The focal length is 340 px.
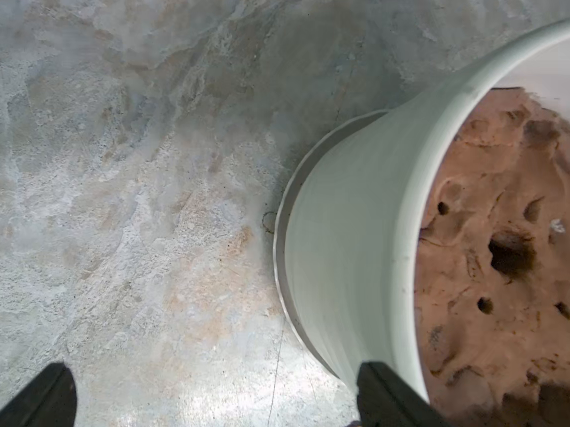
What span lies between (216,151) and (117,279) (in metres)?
0.126

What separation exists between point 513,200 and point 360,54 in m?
0.168

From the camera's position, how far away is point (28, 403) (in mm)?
70

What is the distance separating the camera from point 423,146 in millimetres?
129

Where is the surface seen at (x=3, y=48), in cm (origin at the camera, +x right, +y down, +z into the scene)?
(-22.9, -12.7, 22.7)

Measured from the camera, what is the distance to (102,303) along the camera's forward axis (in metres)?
0.248

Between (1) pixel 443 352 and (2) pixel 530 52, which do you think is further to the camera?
(1) pixel 443 352

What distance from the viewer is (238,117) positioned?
27.6 centimetres

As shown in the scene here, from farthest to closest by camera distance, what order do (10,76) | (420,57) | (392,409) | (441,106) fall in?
1. (420,57)
2. (10,76)
3. (441,106)
4. (392,409)

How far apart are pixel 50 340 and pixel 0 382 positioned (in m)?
0.048

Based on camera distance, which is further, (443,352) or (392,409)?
(443,352)

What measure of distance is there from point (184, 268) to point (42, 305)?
0.375ft

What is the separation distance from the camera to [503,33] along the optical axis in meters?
0.337

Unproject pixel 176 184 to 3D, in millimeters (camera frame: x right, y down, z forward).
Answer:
(-90, -22, 263)

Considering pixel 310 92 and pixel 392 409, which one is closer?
pixel 392 409

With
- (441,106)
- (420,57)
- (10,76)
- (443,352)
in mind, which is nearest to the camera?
(441,106)

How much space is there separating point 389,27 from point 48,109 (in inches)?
11.80

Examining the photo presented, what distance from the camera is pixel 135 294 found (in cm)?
25.5

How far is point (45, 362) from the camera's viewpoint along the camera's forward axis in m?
0.238

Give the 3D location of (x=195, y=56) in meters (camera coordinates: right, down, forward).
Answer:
(-0.076, -0.125, 0.267)

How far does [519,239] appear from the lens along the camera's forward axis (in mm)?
204

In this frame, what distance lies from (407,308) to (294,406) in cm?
20.5

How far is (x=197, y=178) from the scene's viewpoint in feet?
0.878
